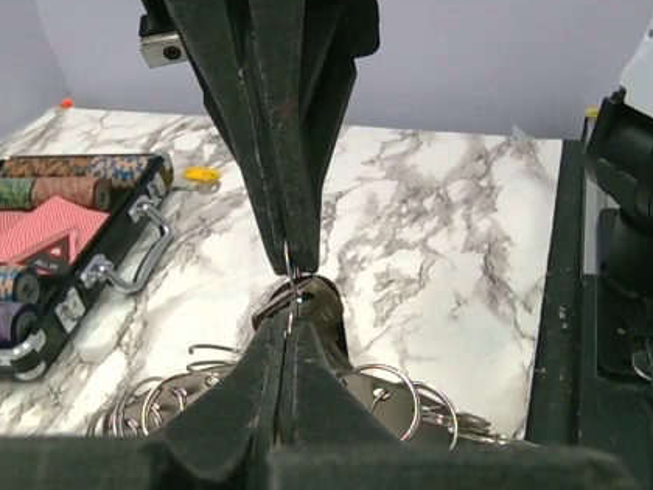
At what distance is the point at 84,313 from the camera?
49.0 cm

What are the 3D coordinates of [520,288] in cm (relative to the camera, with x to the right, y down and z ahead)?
(15.2, 3.4, 48.0)

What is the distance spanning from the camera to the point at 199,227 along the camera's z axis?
1.947 ft

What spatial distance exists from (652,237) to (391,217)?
23.1cm

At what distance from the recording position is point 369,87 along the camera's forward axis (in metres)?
0.768

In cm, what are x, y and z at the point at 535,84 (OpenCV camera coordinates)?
(23.8, -18.2, 70.0)

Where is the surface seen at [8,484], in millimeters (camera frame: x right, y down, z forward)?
(-17, 13, 31)

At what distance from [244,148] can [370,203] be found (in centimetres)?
45.3

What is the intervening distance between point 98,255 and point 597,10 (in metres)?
0.550

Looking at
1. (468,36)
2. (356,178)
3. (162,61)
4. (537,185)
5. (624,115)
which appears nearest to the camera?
(162,61)

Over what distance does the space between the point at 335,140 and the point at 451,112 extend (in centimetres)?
60.1

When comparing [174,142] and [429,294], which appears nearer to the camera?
[429,294]

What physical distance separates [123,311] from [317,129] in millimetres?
371

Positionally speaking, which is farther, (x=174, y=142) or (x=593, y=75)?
(x=174, y=142)

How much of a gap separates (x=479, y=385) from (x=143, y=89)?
0.684 metres

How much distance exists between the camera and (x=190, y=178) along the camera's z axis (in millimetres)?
670

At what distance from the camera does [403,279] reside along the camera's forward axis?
0.501 m

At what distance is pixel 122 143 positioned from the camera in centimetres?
77.0

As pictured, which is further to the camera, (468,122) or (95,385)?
(468,122)

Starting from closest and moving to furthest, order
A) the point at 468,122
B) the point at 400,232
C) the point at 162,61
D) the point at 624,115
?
the point at 162,61, the point at 624,115, the point at 400,232, the point at 468,122

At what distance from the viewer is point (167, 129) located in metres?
0.793

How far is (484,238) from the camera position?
53.8 centimetres

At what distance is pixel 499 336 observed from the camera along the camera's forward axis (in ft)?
1.445
